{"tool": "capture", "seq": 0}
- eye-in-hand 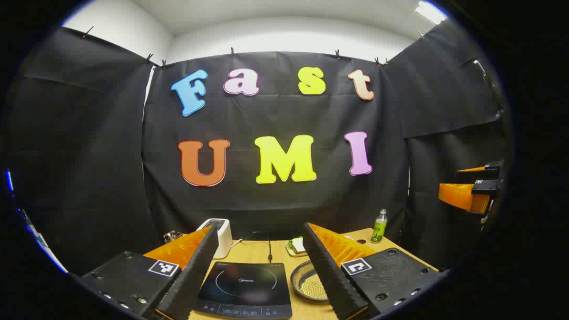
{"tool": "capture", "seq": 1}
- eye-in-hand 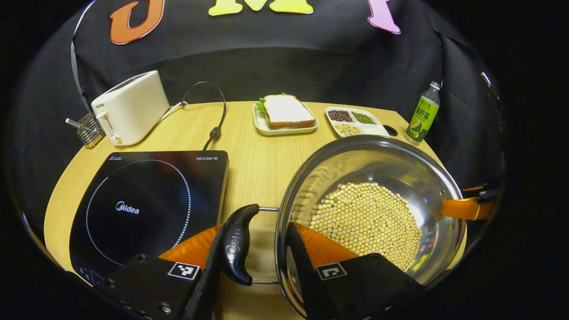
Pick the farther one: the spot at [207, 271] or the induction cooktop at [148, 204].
induction cooktop at [148, 204]
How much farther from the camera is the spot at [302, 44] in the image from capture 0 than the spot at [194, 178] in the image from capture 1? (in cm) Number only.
94.7
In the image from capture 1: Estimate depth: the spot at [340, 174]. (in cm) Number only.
20.3
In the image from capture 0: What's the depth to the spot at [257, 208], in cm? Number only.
89.2
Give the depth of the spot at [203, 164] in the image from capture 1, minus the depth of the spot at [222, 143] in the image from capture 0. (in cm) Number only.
-68.0
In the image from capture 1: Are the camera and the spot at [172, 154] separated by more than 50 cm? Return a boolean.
false
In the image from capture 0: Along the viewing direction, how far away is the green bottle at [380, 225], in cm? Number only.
62.6
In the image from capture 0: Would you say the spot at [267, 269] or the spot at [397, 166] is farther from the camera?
spot at [397, 166]
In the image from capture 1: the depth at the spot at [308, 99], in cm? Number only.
57.1
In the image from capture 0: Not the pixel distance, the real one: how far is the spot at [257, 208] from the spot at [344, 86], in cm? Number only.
105.9
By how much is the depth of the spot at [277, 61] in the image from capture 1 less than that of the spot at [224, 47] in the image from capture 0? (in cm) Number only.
68.5
